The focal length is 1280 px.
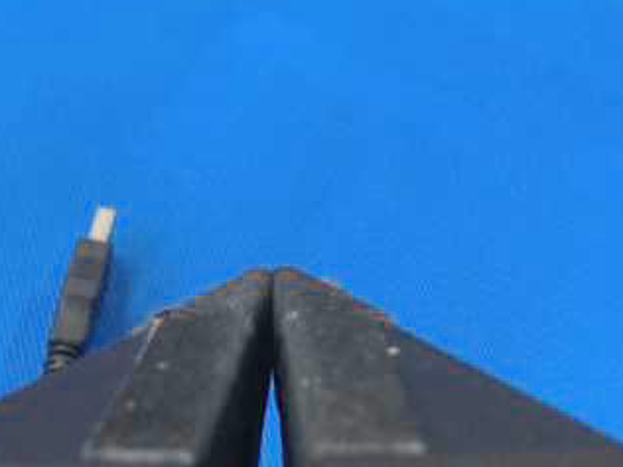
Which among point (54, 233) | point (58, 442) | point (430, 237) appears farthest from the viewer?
point (430, 237)

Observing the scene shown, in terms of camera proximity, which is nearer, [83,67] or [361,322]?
[361,322]

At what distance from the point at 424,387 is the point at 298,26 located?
0.265m

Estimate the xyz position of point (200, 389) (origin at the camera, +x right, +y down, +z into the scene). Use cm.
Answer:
(-0.9, 1.3, 10.3)

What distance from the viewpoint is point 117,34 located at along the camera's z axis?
0.339 m

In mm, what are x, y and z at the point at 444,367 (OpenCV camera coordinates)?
(11, 11, 108)

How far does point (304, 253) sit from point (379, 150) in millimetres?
43

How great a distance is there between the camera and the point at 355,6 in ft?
1.213

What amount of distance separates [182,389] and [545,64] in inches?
11.33

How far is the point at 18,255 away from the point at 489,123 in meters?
0.136

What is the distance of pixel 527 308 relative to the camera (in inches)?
12.18

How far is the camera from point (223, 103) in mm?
331

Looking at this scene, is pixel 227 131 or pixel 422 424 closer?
pixel 422 424

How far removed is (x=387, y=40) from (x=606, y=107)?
0.213 feet

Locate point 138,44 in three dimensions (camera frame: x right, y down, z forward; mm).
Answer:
(-45, -50, 338)

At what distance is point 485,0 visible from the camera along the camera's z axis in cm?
38.5

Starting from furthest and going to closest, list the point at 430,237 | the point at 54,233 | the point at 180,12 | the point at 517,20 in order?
the point at 517,20 > the point at 180,12 > the point at 430,237 > the point at 54,233

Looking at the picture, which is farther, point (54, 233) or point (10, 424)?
point (54, 233)

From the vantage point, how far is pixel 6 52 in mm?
324

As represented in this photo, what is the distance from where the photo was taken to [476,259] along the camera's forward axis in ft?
1.037

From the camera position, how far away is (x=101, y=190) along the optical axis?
30.2 centimetres

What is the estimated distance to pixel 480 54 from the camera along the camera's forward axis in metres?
0.369
